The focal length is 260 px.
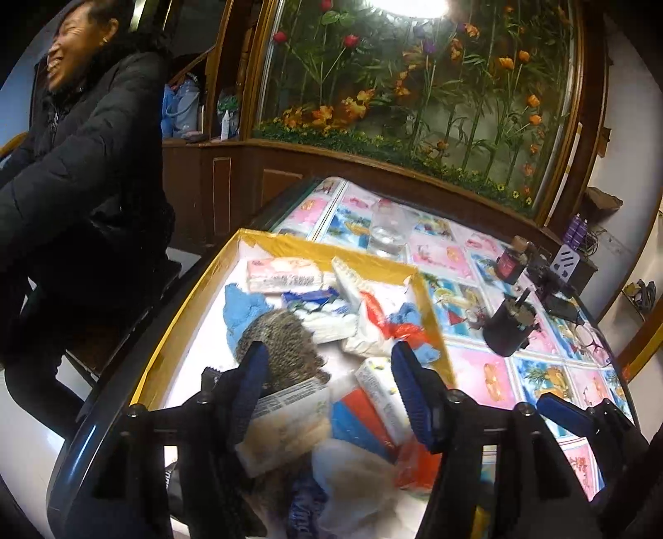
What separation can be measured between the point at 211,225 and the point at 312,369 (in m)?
1.505

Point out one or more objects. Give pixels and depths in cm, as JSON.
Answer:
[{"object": "yellow-rimmed box", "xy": [317, 248], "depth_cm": 30.5}, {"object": "labelled packet", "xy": [285, 418], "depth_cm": 12.4}]

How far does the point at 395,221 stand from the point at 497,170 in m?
1.288

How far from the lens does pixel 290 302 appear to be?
227 mm

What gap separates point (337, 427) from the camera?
160 millimetres

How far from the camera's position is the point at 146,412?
61 millimetres

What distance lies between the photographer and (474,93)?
3.010 feet

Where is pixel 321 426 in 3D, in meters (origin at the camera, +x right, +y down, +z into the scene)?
(-0.006, 0.096, 0.145)

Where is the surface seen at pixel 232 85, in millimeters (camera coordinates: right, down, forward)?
(-578, -1137, 1098)

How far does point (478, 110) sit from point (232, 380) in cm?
154.0

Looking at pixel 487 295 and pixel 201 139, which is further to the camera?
pixel 201 139

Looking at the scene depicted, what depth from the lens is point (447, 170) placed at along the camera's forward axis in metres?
1.186

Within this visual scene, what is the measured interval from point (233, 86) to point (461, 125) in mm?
1315

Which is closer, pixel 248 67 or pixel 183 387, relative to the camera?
pixel 183 387

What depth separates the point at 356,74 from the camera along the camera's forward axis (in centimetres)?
98.2

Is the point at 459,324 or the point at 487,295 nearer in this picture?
the point at 459,324

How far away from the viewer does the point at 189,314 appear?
0.637 ft

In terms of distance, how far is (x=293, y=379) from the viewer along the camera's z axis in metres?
0.149
